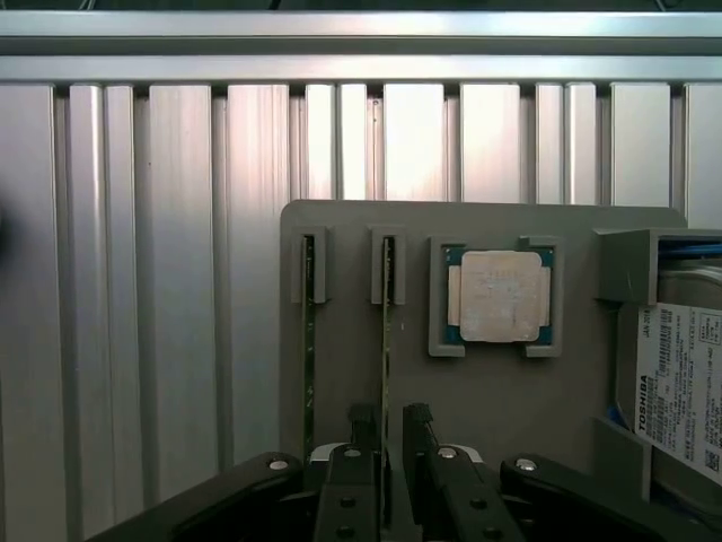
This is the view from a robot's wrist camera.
Tell me which of the spot at (489,44) and the spot at (676,447) sits nearer to the lens.

the spot at (676,447)

Camera-wise, the spot at (706,269) or the spot at (36,323), which is closer?

the spot at (706,269)

How far does the camera sit from the spot at (23,18)?

22.2cm

What's the camera's distance to the spot at (389,201)?

22.3cm

